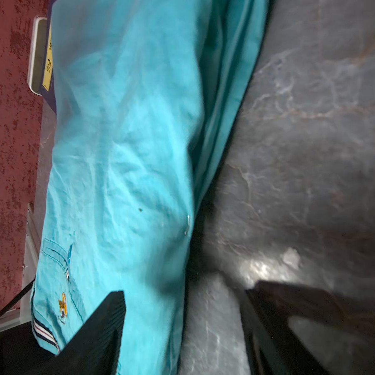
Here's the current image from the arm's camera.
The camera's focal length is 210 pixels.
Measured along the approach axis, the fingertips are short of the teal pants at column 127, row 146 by 2.1 in.
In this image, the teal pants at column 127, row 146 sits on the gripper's left.
